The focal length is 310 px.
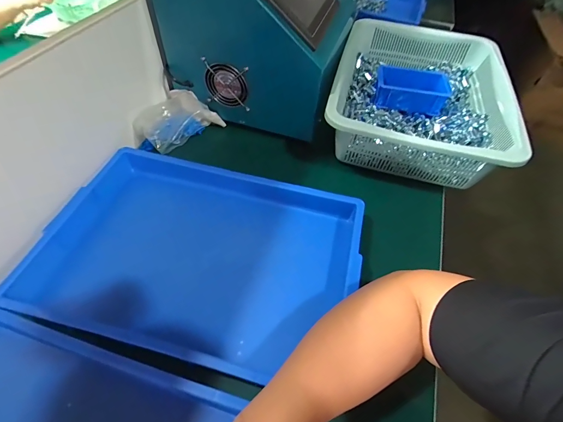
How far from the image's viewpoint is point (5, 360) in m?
0.377

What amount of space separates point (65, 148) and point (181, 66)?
24.9 cm

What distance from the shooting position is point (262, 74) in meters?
0.562

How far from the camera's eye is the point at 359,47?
748 millimetres

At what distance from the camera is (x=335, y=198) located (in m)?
0.492

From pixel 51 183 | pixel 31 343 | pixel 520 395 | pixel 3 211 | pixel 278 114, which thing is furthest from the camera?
pixel 278 114

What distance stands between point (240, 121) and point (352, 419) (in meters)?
0.540

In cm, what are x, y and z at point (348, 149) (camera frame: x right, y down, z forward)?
(12.2, -11.1, 56.2)

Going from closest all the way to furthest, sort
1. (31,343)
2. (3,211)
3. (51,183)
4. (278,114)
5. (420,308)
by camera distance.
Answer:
(420,308) < (31,343) < (3,211) < (51,183) < (278,114)

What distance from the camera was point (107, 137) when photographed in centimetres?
55.0

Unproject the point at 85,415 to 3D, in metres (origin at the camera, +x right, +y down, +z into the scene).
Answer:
(-0.214, 0.223, 0.341)

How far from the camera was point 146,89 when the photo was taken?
0.586 m

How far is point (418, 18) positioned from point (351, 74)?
0.433m

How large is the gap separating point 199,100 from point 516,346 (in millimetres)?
618

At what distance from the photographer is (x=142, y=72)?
0.567 meters

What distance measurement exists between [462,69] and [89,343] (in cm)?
88.1

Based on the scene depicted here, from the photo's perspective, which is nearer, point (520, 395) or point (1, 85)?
point (520, 395)

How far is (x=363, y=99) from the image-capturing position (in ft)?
2.259

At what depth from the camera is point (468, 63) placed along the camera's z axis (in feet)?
2.339

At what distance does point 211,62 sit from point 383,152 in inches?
13.80

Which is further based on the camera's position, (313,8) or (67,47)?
(313,8)

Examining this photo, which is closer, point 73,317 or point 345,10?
point 73,317

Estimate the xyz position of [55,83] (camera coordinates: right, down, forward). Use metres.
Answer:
(-0.338, -0.190, 0.466)
